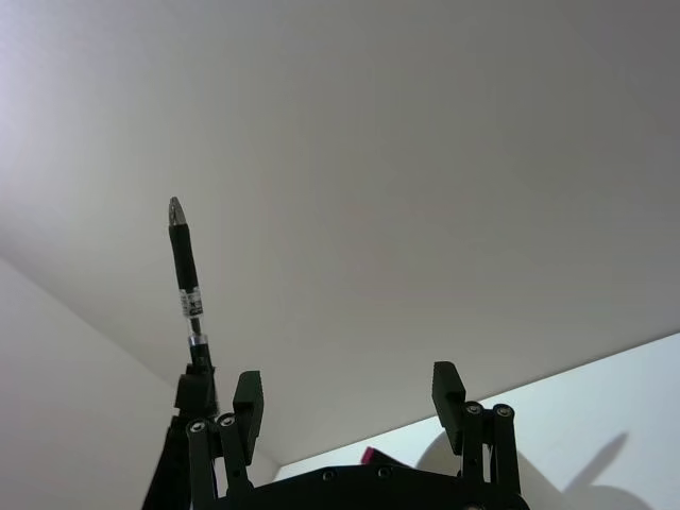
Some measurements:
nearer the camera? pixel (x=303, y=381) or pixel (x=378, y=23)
Pixel (x=378, y=23)

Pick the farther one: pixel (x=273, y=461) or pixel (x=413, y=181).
Pixel (x=273, y=461)

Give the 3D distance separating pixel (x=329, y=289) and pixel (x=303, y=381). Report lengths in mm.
231 mm

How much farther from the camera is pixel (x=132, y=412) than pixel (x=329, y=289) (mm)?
307 mm

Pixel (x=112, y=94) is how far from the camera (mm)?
405 mm

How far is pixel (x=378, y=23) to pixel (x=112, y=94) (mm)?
280 mm

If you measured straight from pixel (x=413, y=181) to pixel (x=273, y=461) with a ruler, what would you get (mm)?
831 mm

